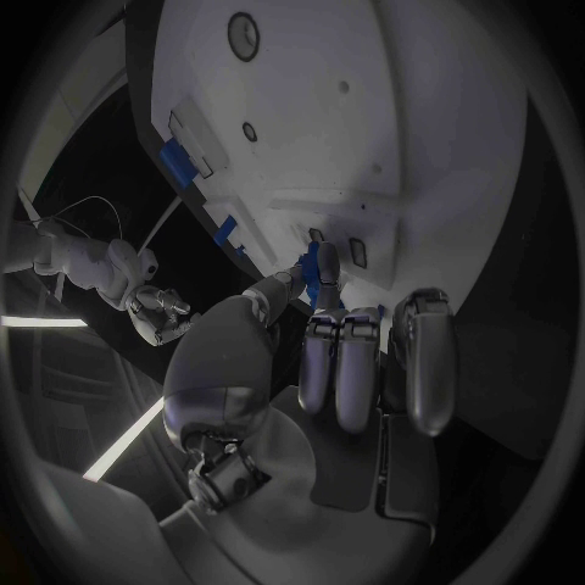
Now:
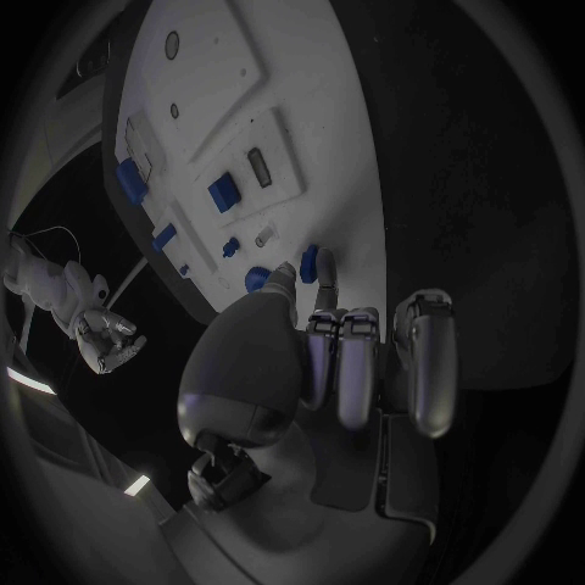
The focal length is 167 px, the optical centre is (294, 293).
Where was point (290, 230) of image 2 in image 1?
[366, 288]
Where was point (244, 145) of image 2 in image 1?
[348, 228]
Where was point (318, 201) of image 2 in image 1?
[400, 292]
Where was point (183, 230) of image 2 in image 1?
[247, 230]
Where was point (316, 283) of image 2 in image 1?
hidden
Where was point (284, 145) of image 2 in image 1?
[391, 258]
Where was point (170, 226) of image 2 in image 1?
[230, 218]
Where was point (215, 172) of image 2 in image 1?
[302, 220]
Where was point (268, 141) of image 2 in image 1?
[377, 245]
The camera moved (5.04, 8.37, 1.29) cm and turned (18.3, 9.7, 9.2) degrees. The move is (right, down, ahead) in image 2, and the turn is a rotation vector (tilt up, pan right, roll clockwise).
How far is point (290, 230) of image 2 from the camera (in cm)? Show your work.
Same point in image 1: (366, 288)
Lens distortion: too large to triangulate
Estimated depth ≈ 14.8 cm
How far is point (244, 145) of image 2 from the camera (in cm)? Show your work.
Same point in image 1: (348, 228)
Lens distortion: too large to triangulate
Estimated depth ≈ 10.0 cm
